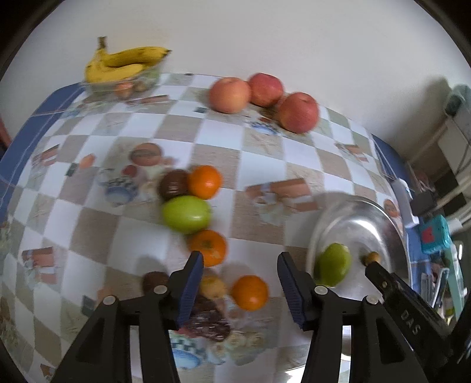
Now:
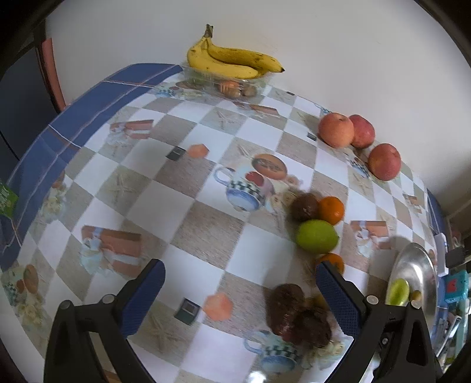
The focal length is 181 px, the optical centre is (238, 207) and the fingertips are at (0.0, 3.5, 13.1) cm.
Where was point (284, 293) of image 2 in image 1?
[144, 281]
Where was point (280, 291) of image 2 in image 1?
[143, 280]
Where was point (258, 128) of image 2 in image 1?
[141, 120]
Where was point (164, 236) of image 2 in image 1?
[65, 245]
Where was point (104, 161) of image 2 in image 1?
[29, 193]
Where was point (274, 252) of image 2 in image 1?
[147, 239]
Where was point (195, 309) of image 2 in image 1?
[91, 304]
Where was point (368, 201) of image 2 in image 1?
[272, 159]
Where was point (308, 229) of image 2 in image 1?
[171, 209]
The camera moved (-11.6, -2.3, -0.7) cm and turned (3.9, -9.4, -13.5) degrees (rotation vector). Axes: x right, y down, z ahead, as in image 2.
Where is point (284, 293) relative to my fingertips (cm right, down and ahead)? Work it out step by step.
Match in image 1: (144, 281)
Lens distortion: too large to triangulate
Depth ≈ 15.3 cm
Right of the camera ≈ 4.3 cm
Down from the camera ≈ 8.1 cm
From the fingertips = (right, down, depth) − fingertips = (4.3, 8.1, 15.3) − (0.0, 3.5, 13.1) = (4.3, 4.6, 2.2) cm
If I closed now, would that point be between the fingertips? no
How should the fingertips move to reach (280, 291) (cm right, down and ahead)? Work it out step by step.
Match in image 1: (143, 280)
Lens distortion: too large to triangulate
Depth ≈ 15.4 cm
Right of the camera ≈ 3.9 cm
Down from the camera ≈ 7.9 cm
From the fingertips = (right, down, depth) − fingertips = (3.9, 7.9, 15.4) − (0.0, 3.5, 13.1) = (3.9, 4.4, 2.3) cm
If I closed now, would that point be between the fingertips? no
